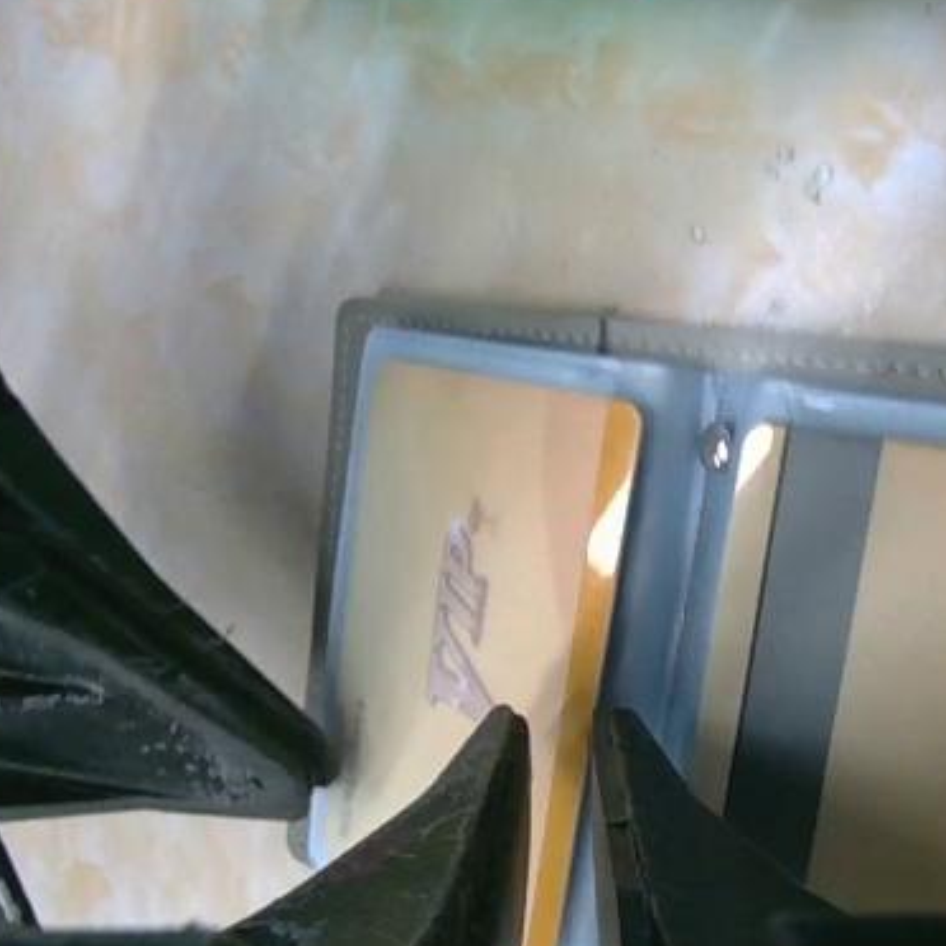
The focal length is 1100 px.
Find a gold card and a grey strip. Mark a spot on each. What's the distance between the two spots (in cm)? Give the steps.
Gold card: pixel (499, 459), depth: about 16.2 cm
Grey strip: pixel (827, 471), depth: about 14.3 cm
Gap across the image: about 4.4 cm
Depth gap = 16.2 - 14.3 = 1.9 cm
Total distance = sqrt(gap across the image^2 + depth gap^2) = sqrt(4.4^2 + 1.9^2) = 4.8 cm
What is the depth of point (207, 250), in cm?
23.3
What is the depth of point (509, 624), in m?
0.162
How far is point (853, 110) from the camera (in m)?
0.139
